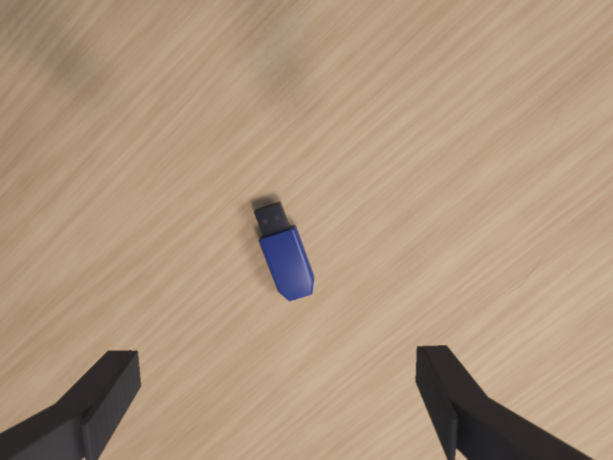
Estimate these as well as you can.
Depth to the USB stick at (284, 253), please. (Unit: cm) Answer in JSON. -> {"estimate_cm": 22.0}
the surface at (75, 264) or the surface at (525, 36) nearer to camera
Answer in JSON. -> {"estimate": "surface at (525, 36)"}
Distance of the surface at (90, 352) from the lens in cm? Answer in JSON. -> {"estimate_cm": 24.6}
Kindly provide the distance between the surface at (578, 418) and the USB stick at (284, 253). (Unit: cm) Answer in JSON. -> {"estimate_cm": 16.0}
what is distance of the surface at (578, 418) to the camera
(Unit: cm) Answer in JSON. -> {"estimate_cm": 24.4}
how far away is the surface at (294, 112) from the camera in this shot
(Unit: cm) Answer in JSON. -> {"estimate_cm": 21.4}
